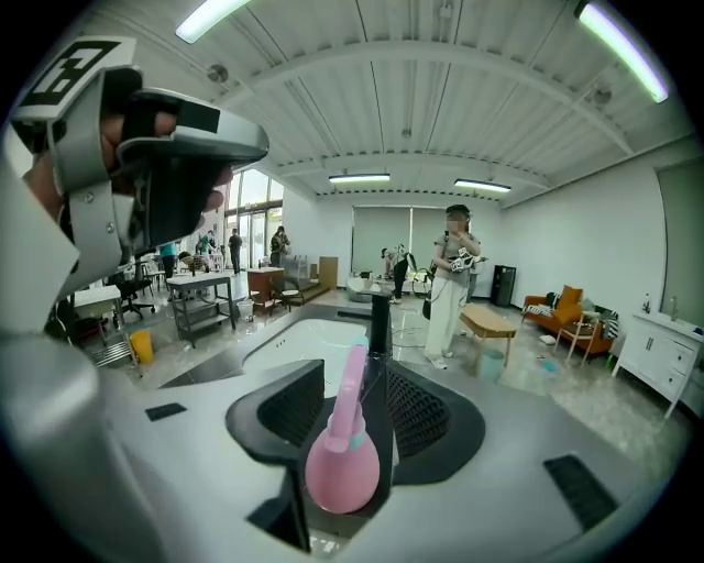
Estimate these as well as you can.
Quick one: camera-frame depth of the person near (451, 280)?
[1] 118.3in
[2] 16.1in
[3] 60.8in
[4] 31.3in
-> 3
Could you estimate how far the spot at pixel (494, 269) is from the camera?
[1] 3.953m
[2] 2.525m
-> 1
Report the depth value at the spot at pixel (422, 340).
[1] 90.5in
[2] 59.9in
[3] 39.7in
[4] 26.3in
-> 1
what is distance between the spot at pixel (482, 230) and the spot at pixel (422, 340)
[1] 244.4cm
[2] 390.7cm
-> 2
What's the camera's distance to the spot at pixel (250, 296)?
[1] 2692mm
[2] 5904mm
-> 1
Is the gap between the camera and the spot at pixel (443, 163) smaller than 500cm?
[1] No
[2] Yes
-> 2
